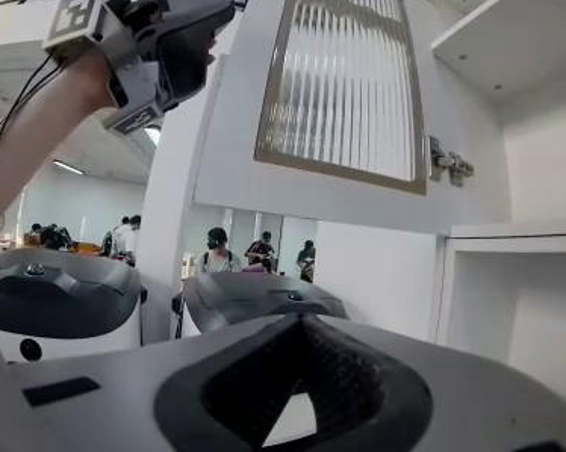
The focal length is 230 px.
Input: Of pixel x=248, y=132 and pixel x=439, y=148, which one is farther from the camera? Tell me briefly.
Output: Pixel x=439, y=148 is further.
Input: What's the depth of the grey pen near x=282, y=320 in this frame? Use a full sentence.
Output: I can't tell, because I don't see any grey pen.
Input: Tell me how far into the scene the cabinet door near x=338, y=62 sits, measured from the camera. Tell me briefly.
Output: Estimated at 22.9 cm.
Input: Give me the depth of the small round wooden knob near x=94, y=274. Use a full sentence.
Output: I can't tell, because I don't see any small round wooden knob.
Input: Tell me the distance between pixel x=482, y=316 and pixel x=156, y=154. Tell me briefly.
Output: Around 138.0 cm.
